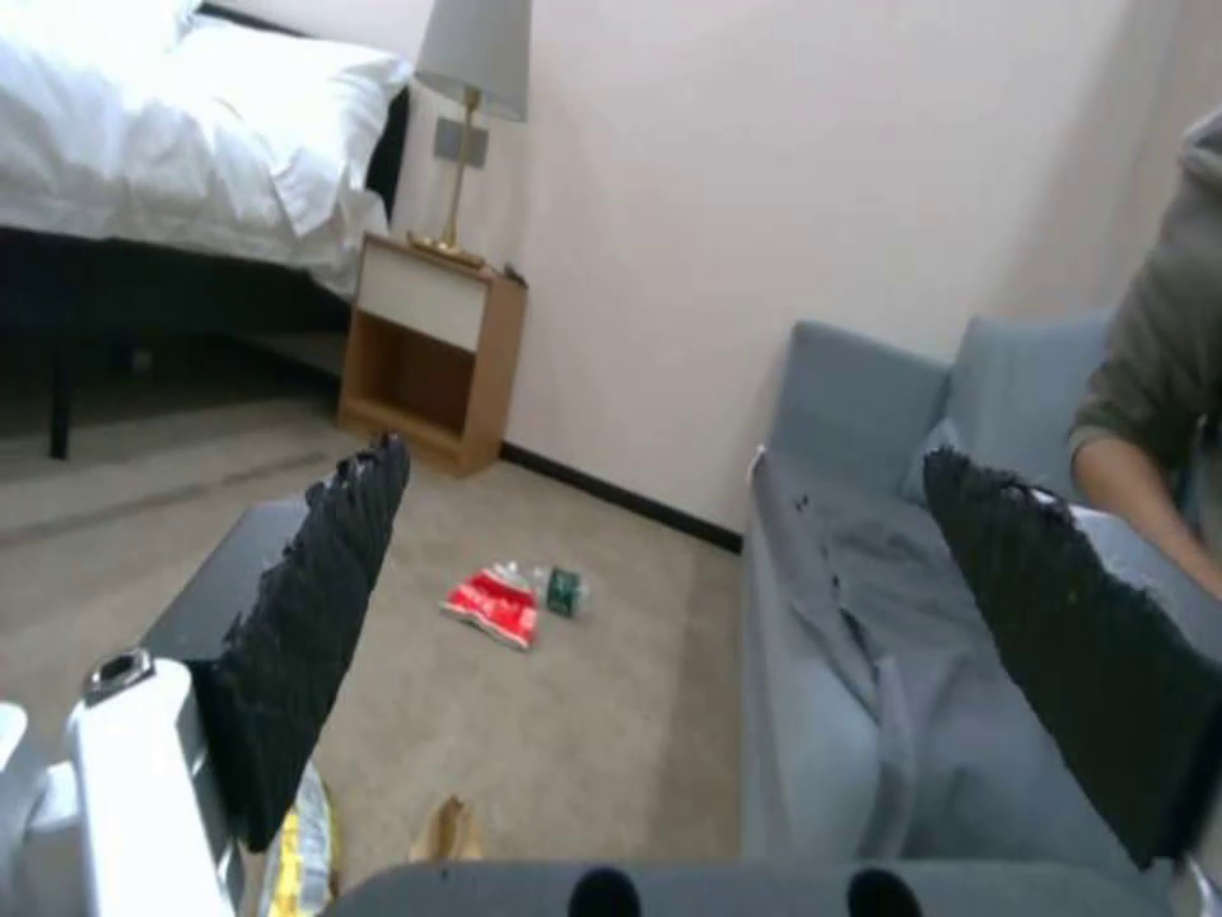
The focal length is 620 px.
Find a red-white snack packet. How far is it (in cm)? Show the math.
Location: (490, 600)
Edge pixels: (458, 584), (537, 624)
Size in pixels = sqrt((537 - 458)^2 + (624 - 584)^2) = 89 px
Real size: about 15.9 cm
Depth = focal length * real size / size in pixels = 620 * 15.9 / 89 = 110.8 cm
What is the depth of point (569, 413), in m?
2.05
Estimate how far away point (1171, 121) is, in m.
1.56
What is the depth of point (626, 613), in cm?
135.7
